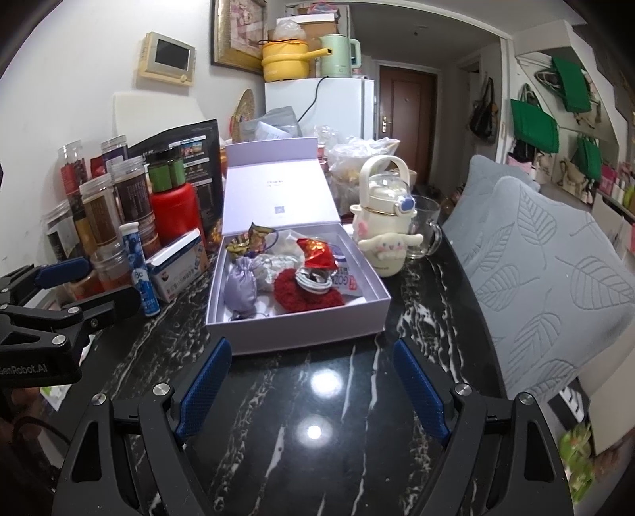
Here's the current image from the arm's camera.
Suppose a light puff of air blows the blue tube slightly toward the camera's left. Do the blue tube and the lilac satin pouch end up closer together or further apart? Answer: Further apart
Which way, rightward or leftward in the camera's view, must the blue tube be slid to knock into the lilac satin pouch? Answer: Rightward
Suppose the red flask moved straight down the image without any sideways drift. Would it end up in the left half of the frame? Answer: Yes
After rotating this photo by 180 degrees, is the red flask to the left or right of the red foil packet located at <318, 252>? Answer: Right
